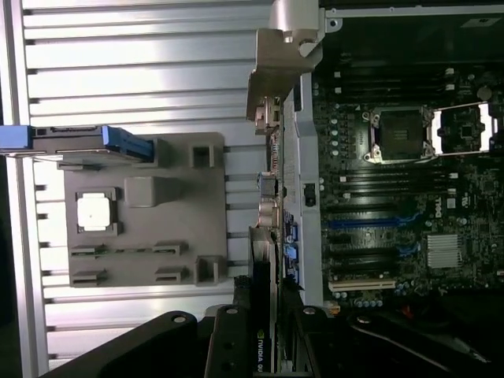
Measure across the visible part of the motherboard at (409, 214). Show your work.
Actual size ≈ 30.8 cm
Endpoints: (407, 67), (411, 296)
Apparent size = √((411 − 407)² + (296 − 67)²) = 229 px
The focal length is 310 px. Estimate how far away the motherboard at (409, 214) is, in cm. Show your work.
Depth = focal length × actual size ÷ apparent size = 310 × 30.8 ÷ 229 = 41.7 cm
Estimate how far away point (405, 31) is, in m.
0.30
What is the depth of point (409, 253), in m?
0.42
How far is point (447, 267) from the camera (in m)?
0.41
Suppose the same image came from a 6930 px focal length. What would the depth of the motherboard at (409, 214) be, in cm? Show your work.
Depth = focal length × actual size ÷ apparent size = 6930 × 30.8 ÷ 229 = 932.1 cm
